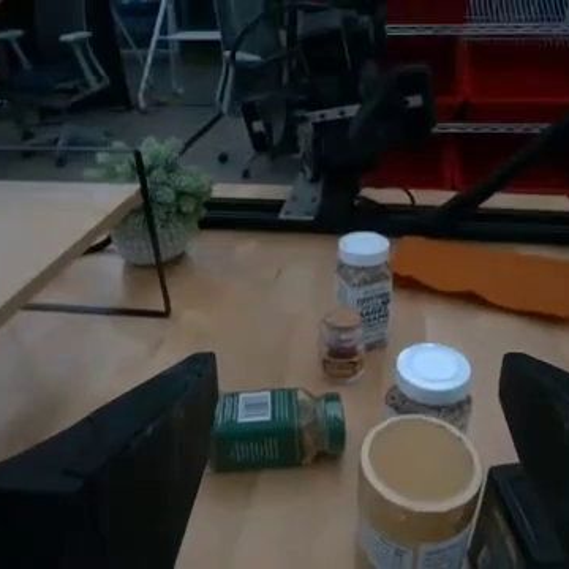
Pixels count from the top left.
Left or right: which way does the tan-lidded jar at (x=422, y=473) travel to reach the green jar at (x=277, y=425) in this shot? left
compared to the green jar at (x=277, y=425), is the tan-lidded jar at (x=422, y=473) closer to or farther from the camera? closer
